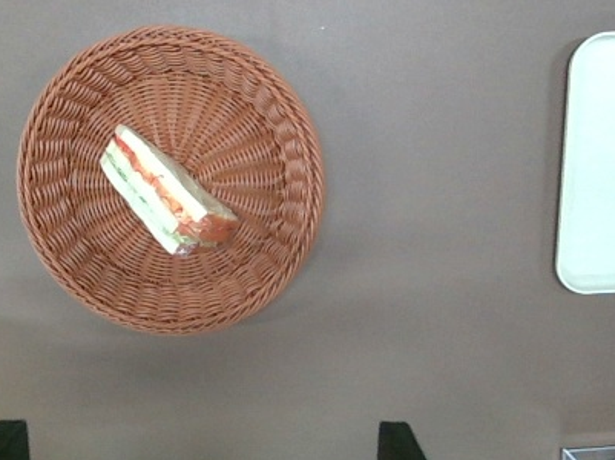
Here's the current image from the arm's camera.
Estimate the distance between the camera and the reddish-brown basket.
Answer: 590 mm.
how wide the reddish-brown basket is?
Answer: 290 mm.
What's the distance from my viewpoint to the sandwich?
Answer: 508 mm.
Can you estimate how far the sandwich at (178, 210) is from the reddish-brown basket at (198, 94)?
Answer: 145 mm.
